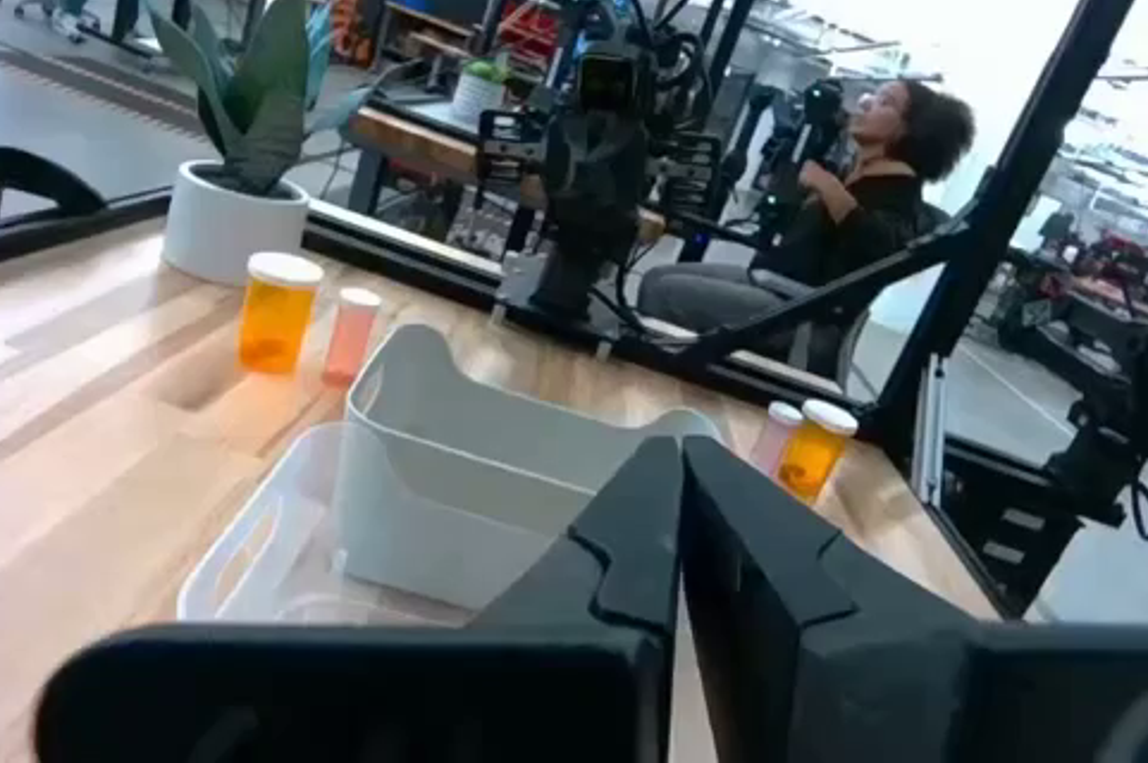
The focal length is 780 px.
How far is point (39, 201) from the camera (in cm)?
57.8
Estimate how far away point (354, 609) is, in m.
0.337
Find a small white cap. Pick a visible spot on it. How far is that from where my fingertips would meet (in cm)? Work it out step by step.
Where the fingertips would meet: at (692, 475), depth: about 11.0 cm
Small white cap: at (278, 270), depth: about 48.6 cm
Forward = object depth - fingertip depth = 48.6 - 11.0 = 37.6 cm
Right of the fingertips: about -22.6 cm
Down from the fingertips: about -6.3 cm
Straight-line distance = sqrt(forward^2 + right^2 + down^2) = sqrt(37.6^2 + (-22.6)^2 + (-6.3)^2) = 44.3 cm
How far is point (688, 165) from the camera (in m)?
0.591
